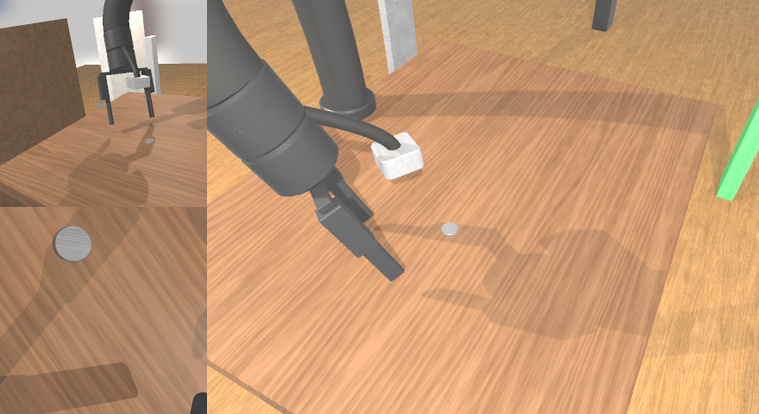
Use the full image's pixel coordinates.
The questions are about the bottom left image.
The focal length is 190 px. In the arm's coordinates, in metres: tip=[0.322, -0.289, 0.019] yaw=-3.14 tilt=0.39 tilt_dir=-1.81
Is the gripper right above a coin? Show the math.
Coin: at (73, 244)
Spot straight below the gripper: (76, 394)
Offset right in the image ≈ -0.002 m
Offset up in the image ≈ 0.085 m
Image right, in the arm's axes = (cos(yaw), sin(yaw)) = (cos(-3.14), sin(-3.14)) = (-1.000, -0.002)
Image up, in the arm's axes = (-sin(yaw), cos(yaw)) = (0.002, -1.000)
Move = offset right × image right + offset up × image up = -0.002 × (-1.000, -0.002) + 0.085 × (0.002, -1.000) = (0.002, -0.085) m
Target = tip + move = (0.322, -0.289) + (0.002, -0.085) = (0.324, -0.374) m
Length of the move = √(0.002² + (-0.085)²) = 0.085 m
Lined up (within 0.02 m)? 0.085 ≥ 0.02, so no
